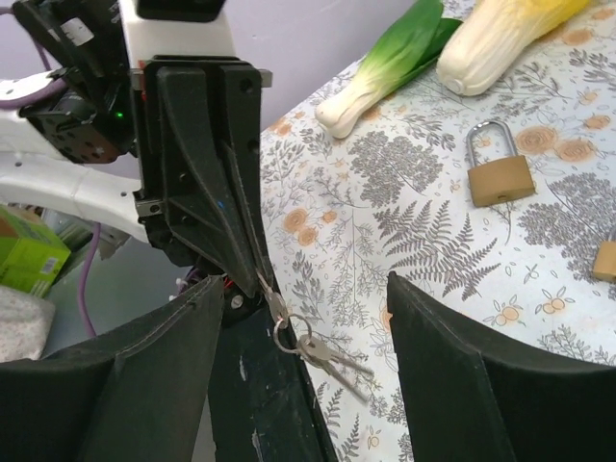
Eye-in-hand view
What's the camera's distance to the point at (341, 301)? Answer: roughly 42.1 cm
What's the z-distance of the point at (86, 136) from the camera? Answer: roughly 29.3 cm
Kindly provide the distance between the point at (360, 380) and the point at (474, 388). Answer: roughly 31.1 cm
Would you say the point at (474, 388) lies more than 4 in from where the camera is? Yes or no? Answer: no
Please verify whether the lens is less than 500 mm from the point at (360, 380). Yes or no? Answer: yes
